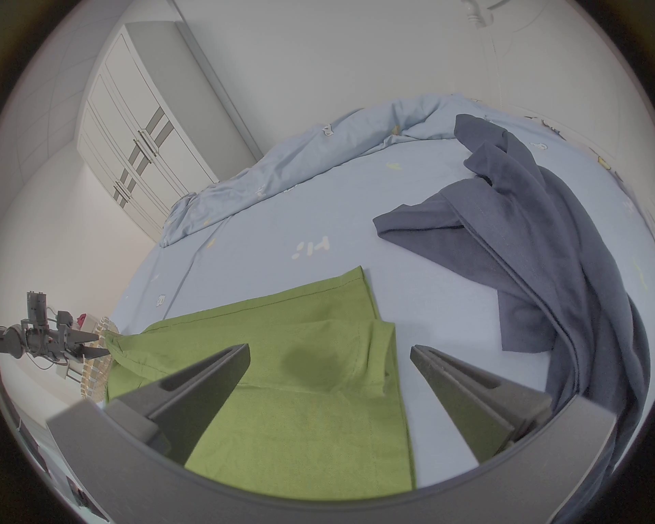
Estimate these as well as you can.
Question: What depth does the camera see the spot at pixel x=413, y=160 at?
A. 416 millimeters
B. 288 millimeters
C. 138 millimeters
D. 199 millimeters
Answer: B

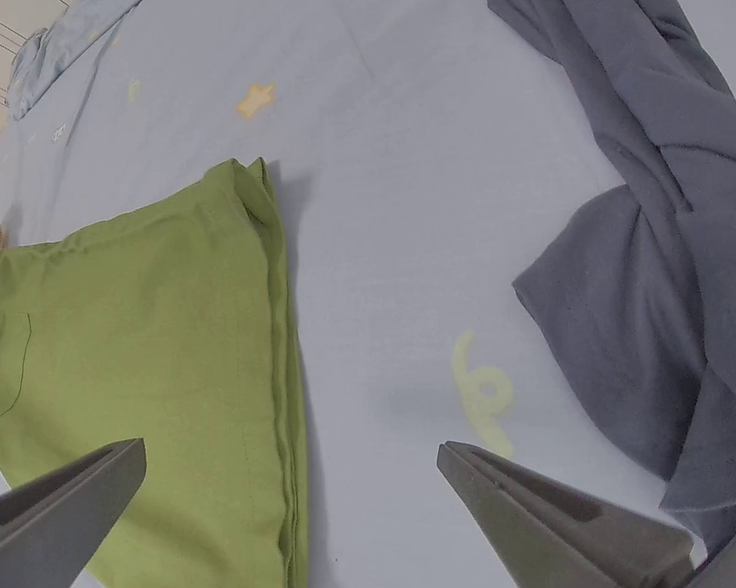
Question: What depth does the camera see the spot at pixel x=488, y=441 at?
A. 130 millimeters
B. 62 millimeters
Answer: A

